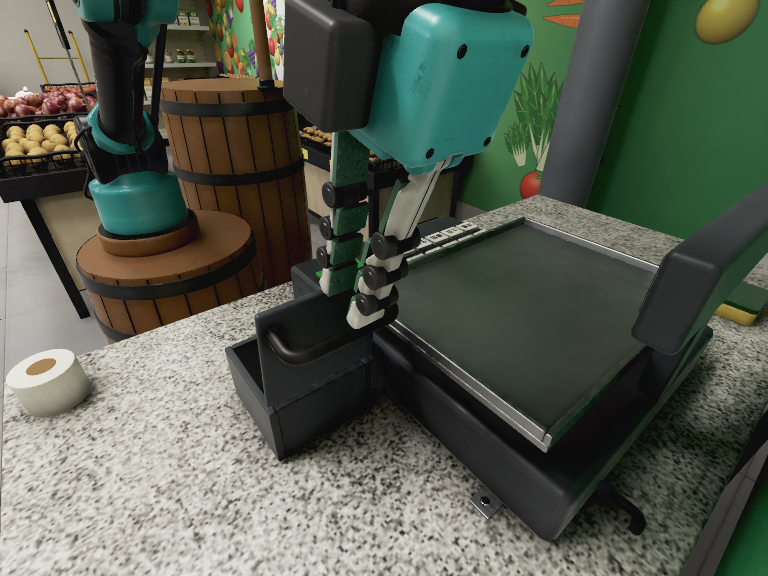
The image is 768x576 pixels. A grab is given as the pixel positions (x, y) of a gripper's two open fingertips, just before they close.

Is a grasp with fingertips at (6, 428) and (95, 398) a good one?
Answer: No

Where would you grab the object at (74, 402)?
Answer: [[8, 408], [94, 366]]

